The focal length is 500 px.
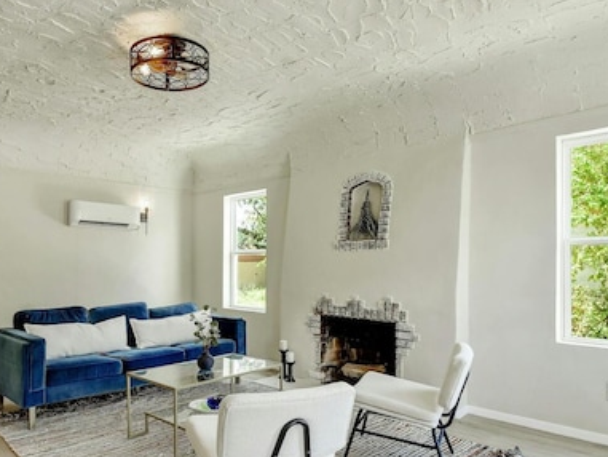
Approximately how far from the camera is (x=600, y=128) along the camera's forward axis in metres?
3.76

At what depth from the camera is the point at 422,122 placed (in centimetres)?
447

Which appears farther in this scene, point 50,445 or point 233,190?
point 233,190

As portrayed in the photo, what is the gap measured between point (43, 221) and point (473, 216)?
14.1 feet

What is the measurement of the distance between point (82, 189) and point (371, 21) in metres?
3.92

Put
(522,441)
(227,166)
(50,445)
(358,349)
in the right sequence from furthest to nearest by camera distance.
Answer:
1. (227,166)
2. (358,349)
3. (522,441)
4. (50,445)

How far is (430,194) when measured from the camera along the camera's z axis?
4460 mm

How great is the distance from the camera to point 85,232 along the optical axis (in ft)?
17.9

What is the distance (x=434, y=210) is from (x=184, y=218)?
3494mm

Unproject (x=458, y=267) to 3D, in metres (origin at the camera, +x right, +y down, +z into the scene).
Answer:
(1.23, 0.32, 4.23)

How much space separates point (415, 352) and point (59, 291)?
3.78 m

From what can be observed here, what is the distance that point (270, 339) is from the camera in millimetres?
5805

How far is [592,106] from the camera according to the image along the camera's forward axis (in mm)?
3769

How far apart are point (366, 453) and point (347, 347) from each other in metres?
1.90

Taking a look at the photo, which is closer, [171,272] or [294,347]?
[294,347]

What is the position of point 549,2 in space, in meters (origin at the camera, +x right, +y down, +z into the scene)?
(1.30, -1.22, 2.95)

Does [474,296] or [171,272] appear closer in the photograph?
[474,296]

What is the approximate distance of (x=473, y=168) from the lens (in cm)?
431

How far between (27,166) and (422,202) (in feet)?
13.1

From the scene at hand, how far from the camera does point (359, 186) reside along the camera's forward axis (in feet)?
16.2

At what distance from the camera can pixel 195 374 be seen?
3549 mm

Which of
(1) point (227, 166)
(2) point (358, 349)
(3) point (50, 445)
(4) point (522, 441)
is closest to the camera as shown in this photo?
(3) point (50, 445)

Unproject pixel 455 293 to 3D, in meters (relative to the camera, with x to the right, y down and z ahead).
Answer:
(1.20, 0.53, 4.22)
